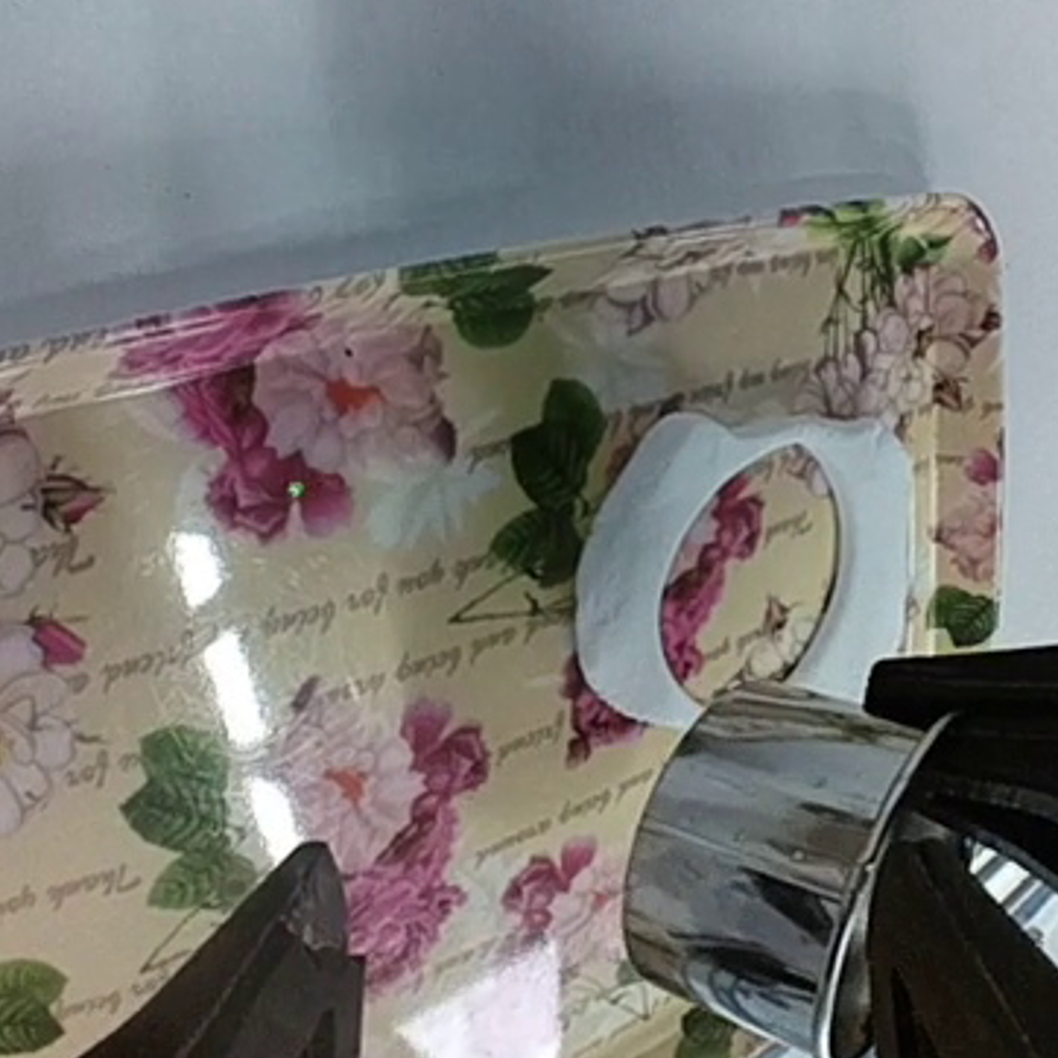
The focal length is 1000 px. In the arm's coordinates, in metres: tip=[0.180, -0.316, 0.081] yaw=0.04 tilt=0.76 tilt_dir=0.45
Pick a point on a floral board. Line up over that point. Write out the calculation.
Floral board: pixel (106, 615)
Spot straight below the gripper: (324, 653)
Offset right in the picture: about -0.034 m
Offset up in the picture: about 0.012 m
Picture right, in the arm's axes = (cos(yaw), sin(yaw)) = (cos(0.04), sin(0.04)) = (0.999, 0.040)
Picture up, in the arm's axes = (-sin(yaw), cos(yaw)) = (-0.040, 0.999)
Move = offset right * picture right + offset up * picture up = -0.034 * (0.999, 0.040) + 0.012 * (-0.040, 0.999) = (-0.034, 0.011) m
New position = tip + move = (0.180, -0.316) + (-0.034, 0.011) = (0.146, -0.305) m
Length of the move = sqrt((-0.034)^2 + 0.011^2) = 0.036 m
Lined up before the move (within 0.02 m)? 0.036 >= 0.02, so no
